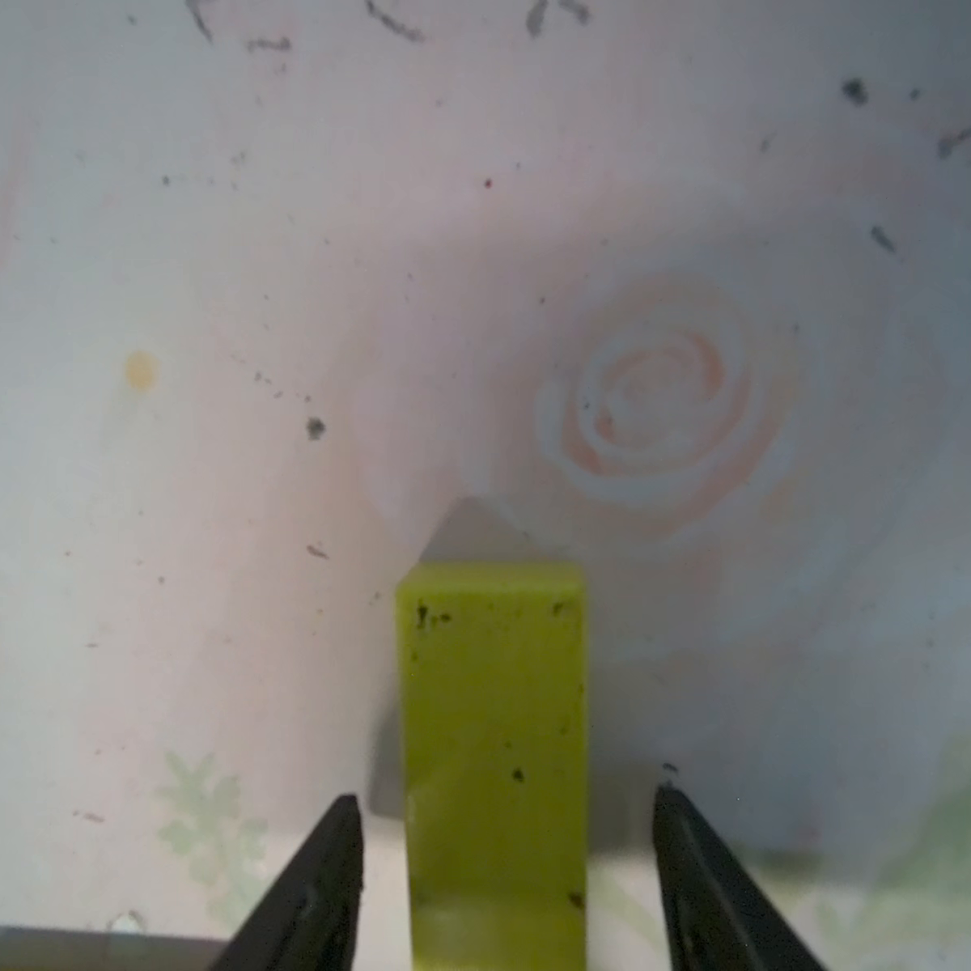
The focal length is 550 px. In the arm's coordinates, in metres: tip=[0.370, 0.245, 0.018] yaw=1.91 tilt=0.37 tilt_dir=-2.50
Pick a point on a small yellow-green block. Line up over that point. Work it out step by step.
Small yellow-green block: pixel (492, 673)
Where the gripper would land: (491, 808)
Gap right in the image ≈ 0.001 m
Gap up in the image ≈ 0.027 m
Image right, in the arm's axes = (cos(yaw), sin(yaw)) = (cos(1.91), sin(1.91)) = (-0.333, 0.943)
Image up, in the arm's axes = (-sin(yaw), cos(yaw)) = (-0.943, -0.333)
Move = gap right * image right + gap up * image up = 0.001 * (-0.333, 0.943) + 0.027 * (-0.943, -0.333) = (-0.026, -0.008) m
Goal = tip + move = (0.370, 0.245) + (-0.026, -0.008) = (0.344, 0.237) m
Length of the move = sqrt((-0.026)^2 + (-0.008)^2) = 0.027 m
Already lined up (within 0.02 m)? 0.027 >= 0.02, so no
